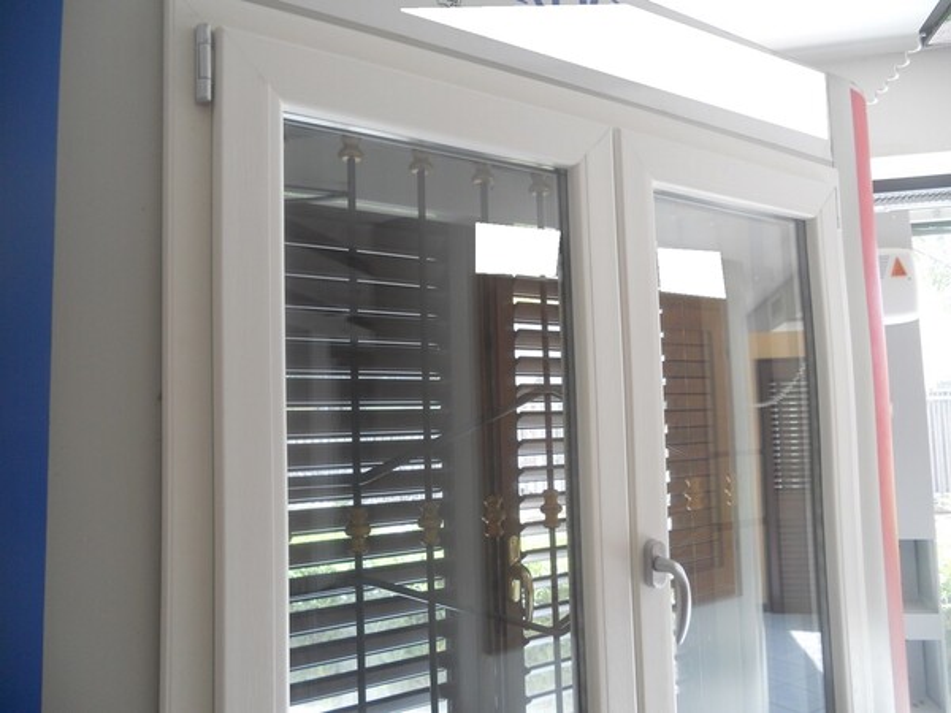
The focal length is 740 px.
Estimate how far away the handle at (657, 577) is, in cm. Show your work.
Edge pixels: (646, 541), (689, 630)
Actual size ≈ 15.0 cm
Size in the image = √((689 − 646)² + (630 − 541)²) = 99 px
Distance from the camera = focal length × actual size / size in the image = 740 × 15.0 / 99 = 112.1 cm
